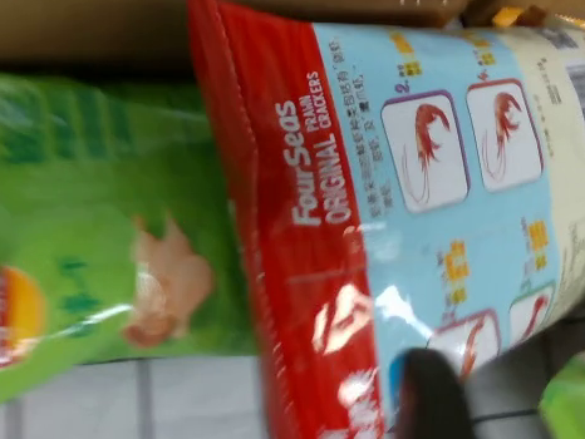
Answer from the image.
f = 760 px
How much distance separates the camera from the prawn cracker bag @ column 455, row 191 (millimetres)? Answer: Roughly 246 millimetres
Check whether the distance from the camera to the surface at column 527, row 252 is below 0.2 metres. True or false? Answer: False
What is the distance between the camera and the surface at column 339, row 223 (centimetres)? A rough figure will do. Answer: Roughly 22 centimetres
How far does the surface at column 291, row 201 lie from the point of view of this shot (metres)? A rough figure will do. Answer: Roughly 0.22 metres
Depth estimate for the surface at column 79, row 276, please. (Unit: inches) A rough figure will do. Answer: Roughly 9 inches
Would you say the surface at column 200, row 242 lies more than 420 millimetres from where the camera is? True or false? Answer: False
